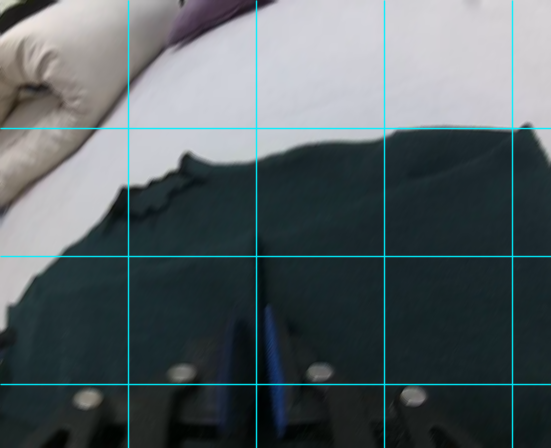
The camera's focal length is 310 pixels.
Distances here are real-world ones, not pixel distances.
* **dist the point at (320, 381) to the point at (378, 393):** 0.7 inches.
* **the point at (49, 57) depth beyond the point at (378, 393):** 12.9 inches.
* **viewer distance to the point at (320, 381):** 3.0 inches.
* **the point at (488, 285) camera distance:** 3.7 inches.
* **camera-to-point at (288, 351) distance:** 3.6 inches.
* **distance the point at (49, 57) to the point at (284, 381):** 25.4 inches.
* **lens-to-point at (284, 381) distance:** 3.0 inches.
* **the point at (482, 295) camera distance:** 3.7 inches.
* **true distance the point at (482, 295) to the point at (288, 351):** 3.0 inches.
